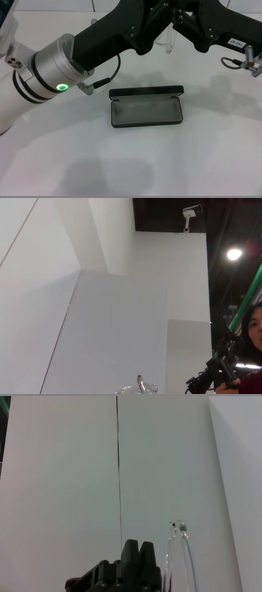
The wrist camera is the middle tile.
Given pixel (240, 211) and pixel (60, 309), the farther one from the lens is pixel (240, 211).
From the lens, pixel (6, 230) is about 58 cm away.
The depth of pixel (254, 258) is 414 cm.
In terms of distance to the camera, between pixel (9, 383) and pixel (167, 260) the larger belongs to pixel (167, 260).
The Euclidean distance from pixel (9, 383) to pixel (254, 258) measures 431 cm.
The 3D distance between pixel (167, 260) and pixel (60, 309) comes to 192 cm.
